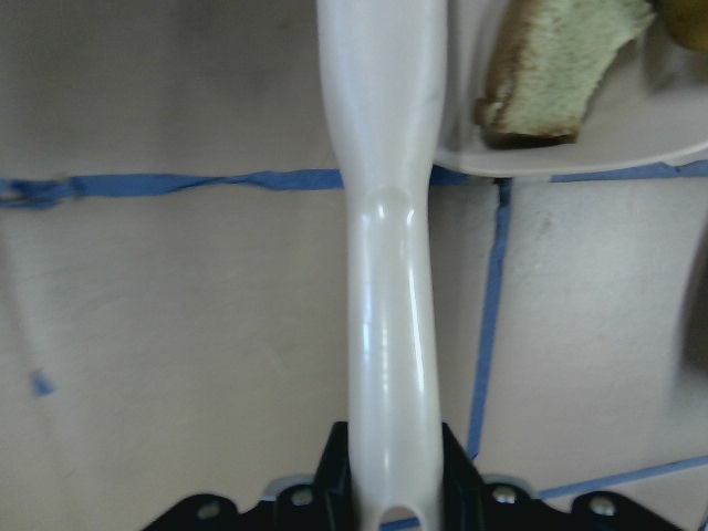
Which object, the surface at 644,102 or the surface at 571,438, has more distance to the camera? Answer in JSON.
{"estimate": "surface at 571,438"}
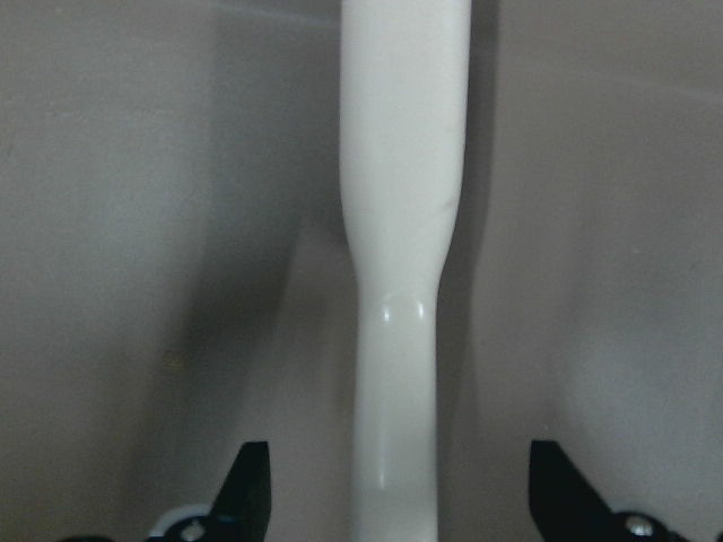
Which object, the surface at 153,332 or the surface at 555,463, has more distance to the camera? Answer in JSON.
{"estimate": "surface at 153,332"}
